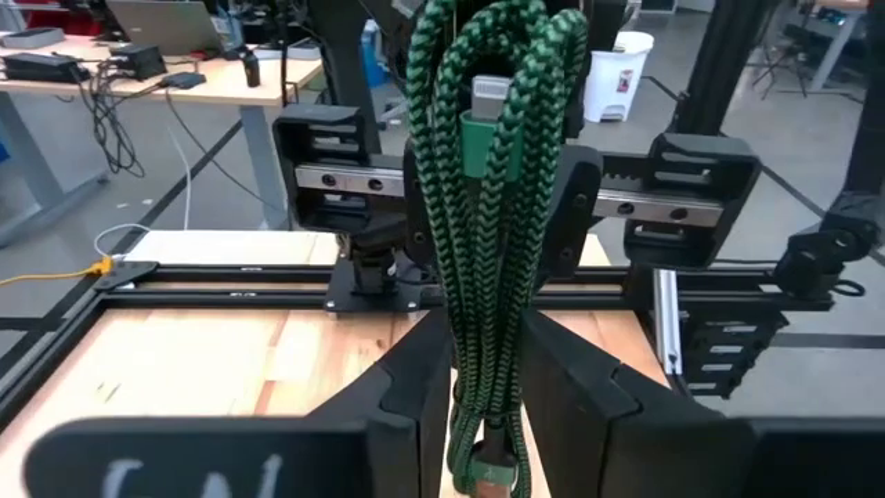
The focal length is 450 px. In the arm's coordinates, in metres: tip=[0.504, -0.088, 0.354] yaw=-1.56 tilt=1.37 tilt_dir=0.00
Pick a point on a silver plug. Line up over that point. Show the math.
Silver plug: pixel (491, 97)
Where the gripper would land: (487, 331)
Gap right in the image ≈ -0.004 m
Gap up in the image ≈ 0.008 m
Image right, in the arm's axes = (cos(yaw), sin(yaw)) = (cos(-1.56), sin(-1.56)) = (0.011, -1.000)
Image up, in the arm's axes = (-sin(yaw), cos(yaw)) = (1.000, 0.011)
Move = gap right × image right + gap up × image up = -0.004 × (0.011, -1.000) + 0.008 × (1.000, 0.011) = (0.008, 0.004) m
Goal = tip + move = (0.504, -0.088) + (0.008, 0.004) = (0.512, -0.084) m
Length of the move = √(0.008² + 0.004²) = 0.009 m
Lined up to begin with (within 0.02 m)? 0.009 < 0.02, so yes
